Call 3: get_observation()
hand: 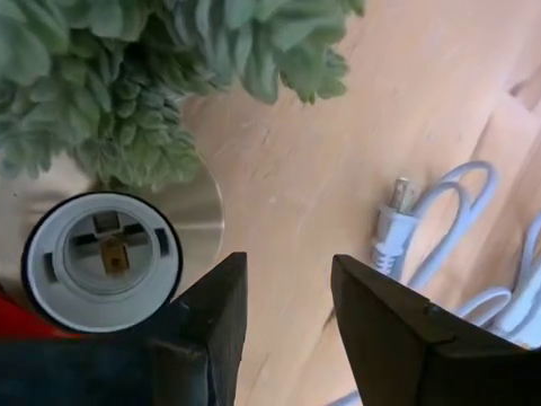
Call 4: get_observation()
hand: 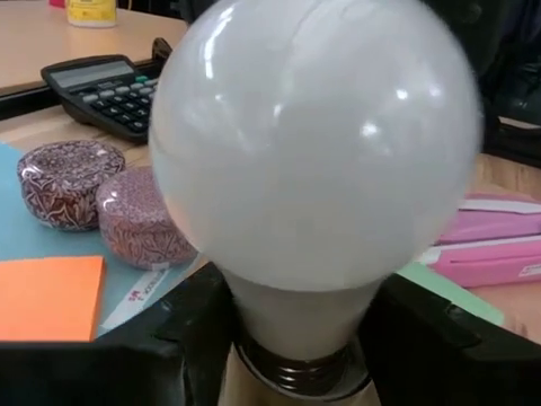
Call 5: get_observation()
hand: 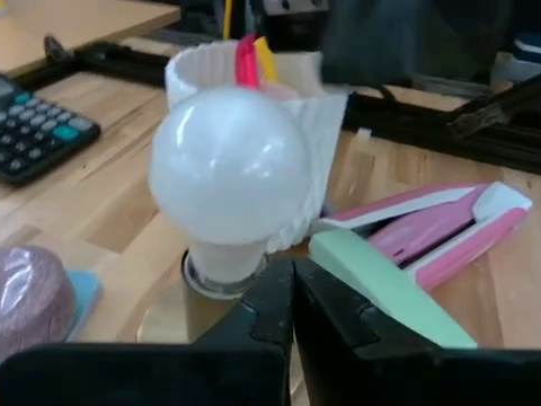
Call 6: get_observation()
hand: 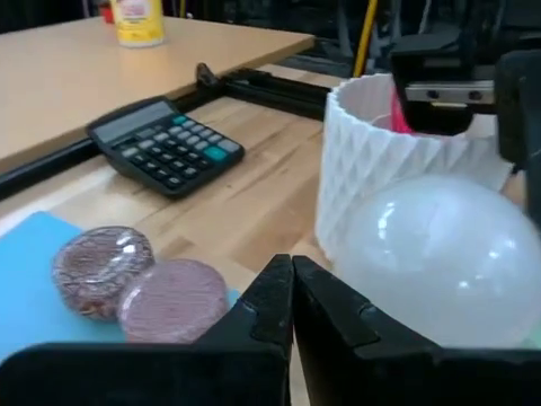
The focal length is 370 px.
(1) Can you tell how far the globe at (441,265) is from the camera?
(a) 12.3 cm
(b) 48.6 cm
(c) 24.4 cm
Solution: a
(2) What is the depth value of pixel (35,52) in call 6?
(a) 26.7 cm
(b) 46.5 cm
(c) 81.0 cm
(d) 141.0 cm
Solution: c
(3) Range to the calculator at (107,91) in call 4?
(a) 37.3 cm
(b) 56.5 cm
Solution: a
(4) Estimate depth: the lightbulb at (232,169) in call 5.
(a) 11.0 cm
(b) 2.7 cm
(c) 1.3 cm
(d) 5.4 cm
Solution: a
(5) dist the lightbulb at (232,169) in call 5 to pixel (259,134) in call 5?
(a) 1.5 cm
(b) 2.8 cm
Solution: a
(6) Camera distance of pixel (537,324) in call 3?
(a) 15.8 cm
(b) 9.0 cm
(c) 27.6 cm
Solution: c
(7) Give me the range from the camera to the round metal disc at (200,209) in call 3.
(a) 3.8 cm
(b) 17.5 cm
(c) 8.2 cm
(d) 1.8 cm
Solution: b
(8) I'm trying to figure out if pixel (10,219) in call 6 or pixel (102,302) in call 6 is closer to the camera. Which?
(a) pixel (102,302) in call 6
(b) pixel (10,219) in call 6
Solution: a
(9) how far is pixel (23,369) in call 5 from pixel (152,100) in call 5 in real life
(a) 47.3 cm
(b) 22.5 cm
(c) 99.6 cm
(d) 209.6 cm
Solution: a
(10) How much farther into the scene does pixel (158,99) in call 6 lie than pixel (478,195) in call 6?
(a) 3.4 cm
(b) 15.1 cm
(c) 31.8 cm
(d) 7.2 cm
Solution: c
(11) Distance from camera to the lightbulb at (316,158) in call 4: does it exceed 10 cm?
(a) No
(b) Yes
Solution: a
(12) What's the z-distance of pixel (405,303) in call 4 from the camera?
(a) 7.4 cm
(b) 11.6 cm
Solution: a
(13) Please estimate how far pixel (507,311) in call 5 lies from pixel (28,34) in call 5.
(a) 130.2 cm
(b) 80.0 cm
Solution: b
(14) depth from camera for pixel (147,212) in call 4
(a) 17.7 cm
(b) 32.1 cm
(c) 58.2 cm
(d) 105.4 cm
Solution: a
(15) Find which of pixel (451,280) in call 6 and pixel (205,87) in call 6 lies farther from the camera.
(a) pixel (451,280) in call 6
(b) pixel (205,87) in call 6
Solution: b
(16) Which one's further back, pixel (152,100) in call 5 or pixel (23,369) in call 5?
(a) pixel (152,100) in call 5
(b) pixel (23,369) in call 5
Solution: a
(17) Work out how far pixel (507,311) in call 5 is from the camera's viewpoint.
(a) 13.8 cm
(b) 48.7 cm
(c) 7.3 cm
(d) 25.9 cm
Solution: d
